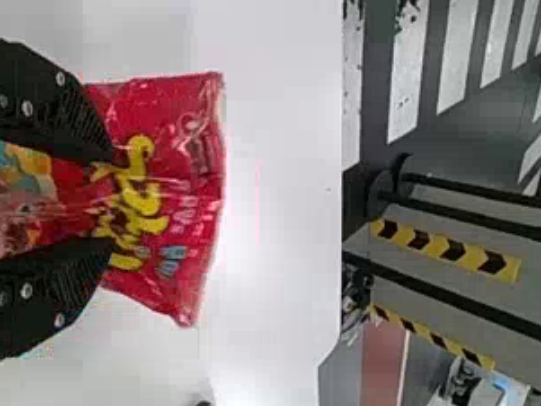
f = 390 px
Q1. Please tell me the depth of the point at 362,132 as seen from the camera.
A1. 213.2 centimeters

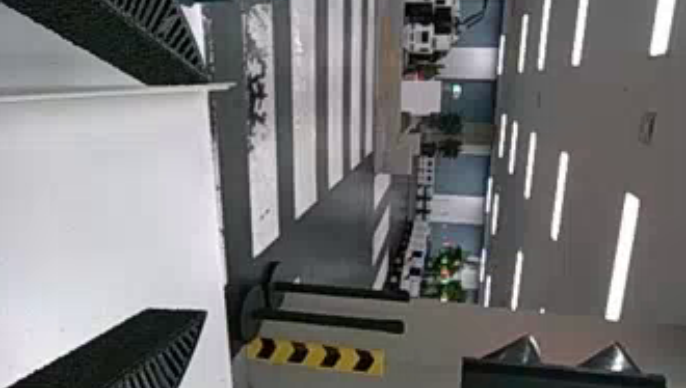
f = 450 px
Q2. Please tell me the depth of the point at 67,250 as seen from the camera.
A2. 38.9 centimeters

